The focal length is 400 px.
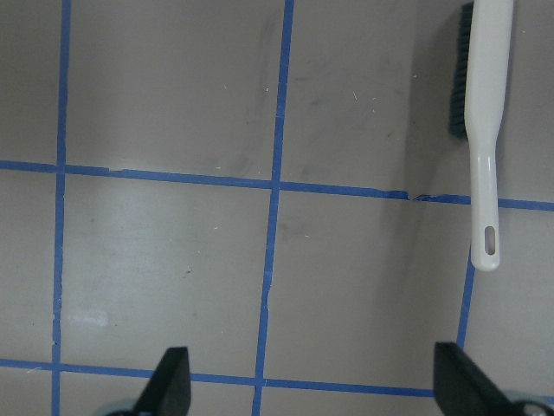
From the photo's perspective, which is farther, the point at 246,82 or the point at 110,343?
the point at 110,343

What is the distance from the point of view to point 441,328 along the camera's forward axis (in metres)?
0.482

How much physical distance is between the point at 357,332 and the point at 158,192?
11.25 inches

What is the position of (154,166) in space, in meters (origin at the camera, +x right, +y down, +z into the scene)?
(-0.140, -0.048, 0.455)

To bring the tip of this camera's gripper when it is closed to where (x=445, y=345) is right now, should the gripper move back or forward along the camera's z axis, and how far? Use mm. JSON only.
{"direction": "back", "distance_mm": 19}

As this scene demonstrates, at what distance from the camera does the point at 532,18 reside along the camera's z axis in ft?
1.435

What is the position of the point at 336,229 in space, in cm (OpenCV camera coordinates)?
(6.7, 2.3, 46.6)

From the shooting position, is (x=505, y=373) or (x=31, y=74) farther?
(x=505, y=373)

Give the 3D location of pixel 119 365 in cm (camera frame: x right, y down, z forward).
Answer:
(-19.1, 18.8, 48.4)

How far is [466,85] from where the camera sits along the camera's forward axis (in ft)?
1.318

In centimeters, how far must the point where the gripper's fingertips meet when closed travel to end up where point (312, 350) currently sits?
34.3

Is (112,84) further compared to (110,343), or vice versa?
(110,343)

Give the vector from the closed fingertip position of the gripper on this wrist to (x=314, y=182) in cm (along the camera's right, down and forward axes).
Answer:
(2.9, -8.9, 29.8)

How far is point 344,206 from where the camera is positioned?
462 mm

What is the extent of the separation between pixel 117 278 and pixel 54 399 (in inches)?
6.91

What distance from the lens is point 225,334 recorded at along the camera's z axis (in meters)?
0.480

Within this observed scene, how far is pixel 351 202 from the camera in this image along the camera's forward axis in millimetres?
462

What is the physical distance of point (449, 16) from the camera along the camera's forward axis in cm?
43.7

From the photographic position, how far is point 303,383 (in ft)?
1.605

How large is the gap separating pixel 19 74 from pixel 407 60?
0.427 meters

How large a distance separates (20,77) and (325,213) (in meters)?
0.371

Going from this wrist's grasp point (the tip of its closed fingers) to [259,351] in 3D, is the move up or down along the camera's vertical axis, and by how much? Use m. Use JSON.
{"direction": "down", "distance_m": 0.113}

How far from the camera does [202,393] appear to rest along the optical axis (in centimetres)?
49.0

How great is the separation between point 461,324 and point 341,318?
0.145m

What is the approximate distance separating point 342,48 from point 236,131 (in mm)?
147
